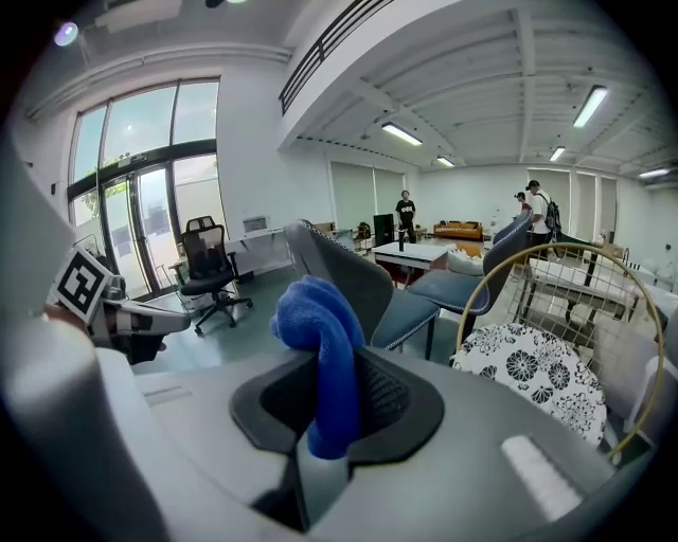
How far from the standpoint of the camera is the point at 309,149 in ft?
9.912

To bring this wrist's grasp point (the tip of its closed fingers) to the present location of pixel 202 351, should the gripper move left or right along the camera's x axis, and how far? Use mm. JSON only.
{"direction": "left", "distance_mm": 1132}

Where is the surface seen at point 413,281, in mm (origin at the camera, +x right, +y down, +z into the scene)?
(694, 128, 1459)

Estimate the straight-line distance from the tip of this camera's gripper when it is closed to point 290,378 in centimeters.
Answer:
4.0

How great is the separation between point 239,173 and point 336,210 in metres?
2.246

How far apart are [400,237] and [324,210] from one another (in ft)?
8.918

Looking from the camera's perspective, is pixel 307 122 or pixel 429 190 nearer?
pixel 307 122

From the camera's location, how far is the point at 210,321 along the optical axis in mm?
1382

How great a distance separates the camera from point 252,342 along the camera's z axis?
3.653 feet

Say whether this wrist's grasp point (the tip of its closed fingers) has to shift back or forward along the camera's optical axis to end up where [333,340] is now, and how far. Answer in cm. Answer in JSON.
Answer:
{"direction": "back", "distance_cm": 2.0}

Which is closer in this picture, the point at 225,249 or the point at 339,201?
the point at 225,249

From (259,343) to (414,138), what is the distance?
3882 mm

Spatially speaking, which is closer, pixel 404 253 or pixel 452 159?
pixel 404 253

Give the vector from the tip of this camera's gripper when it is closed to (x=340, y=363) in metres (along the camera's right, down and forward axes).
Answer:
(0.007, 0.001, -0.025)

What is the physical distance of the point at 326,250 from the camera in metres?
0.330

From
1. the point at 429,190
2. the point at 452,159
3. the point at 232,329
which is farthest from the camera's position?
the point at 429,190

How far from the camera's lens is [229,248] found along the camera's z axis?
1881 mm

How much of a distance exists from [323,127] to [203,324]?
142.64 inches

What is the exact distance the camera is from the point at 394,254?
132.2 centimetres

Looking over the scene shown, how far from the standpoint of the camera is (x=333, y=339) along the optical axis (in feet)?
0.284

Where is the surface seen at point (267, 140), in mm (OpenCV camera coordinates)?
(-1430, -2475, 2460)

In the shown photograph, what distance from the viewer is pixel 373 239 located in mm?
4609

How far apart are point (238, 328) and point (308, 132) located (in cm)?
351.4

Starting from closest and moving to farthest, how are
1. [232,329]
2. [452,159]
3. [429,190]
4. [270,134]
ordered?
[232,329] < [270,134] < [452,159] < [429,190]

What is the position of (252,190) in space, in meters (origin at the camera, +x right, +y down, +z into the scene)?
(-1.643, -1.444, 2.584)

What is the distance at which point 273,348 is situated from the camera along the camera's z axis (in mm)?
1052

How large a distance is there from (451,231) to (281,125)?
5704 mm
